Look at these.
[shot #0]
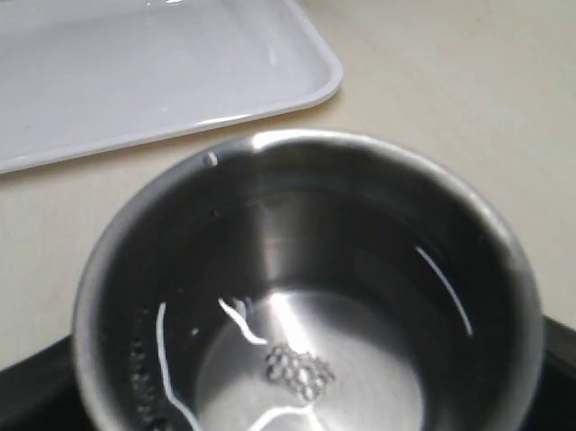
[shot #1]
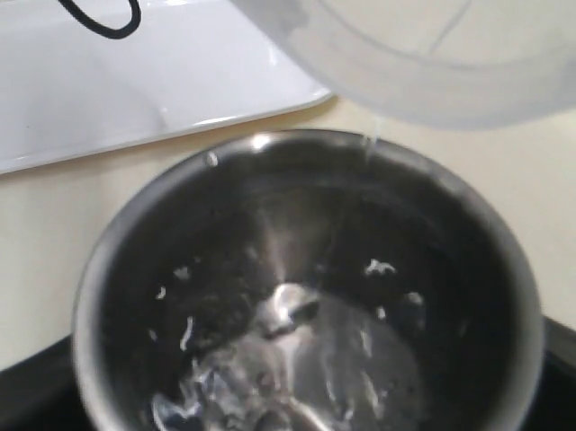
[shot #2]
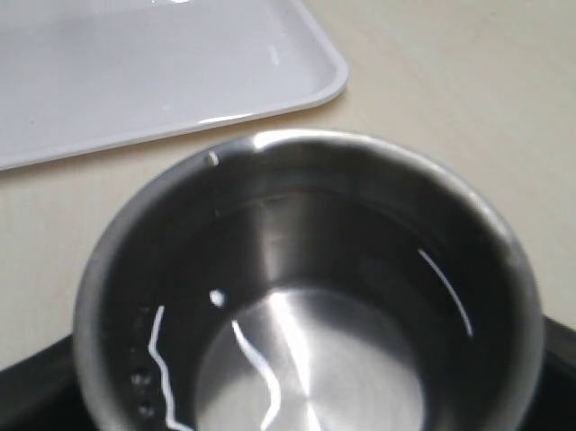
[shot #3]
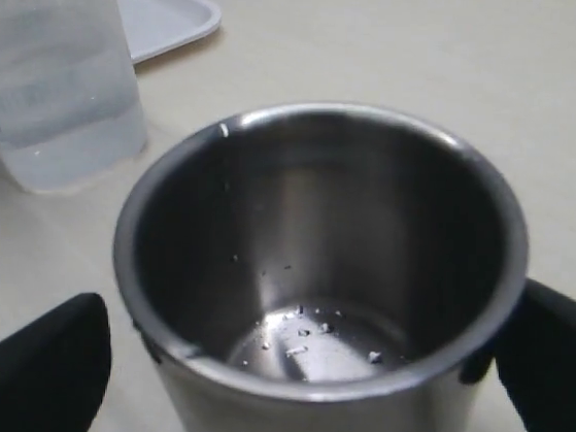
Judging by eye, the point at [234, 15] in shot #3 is 34.6 cm from the camera.
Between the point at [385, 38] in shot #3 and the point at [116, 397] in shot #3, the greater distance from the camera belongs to the point at [385, 38] in shot #3.
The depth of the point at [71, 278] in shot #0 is 16.3 cm.
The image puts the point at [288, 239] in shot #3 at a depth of 14.0 cm.
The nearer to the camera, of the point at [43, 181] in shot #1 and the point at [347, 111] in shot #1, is the point at [43, 181] in shot #1.
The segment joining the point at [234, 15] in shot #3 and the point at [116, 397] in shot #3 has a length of 27.3 cm.
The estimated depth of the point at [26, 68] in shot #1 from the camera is 26.7 cm.
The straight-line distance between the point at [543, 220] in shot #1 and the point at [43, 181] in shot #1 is 21.2 cm.
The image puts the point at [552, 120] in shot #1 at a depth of 22.0 cm.
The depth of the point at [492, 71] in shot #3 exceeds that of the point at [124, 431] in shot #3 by 13.3 cm.
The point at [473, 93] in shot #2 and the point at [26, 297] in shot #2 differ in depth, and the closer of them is the point at [26, 297] in shot #2.
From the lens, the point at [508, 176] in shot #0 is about 19.4 cm away.
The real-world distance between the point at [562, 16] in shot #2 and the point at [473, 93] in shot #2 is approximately 12.5 cm.
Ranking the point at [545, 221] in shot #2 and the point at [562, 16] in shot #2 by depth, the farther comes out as the point at [562, 16] in shot #2.
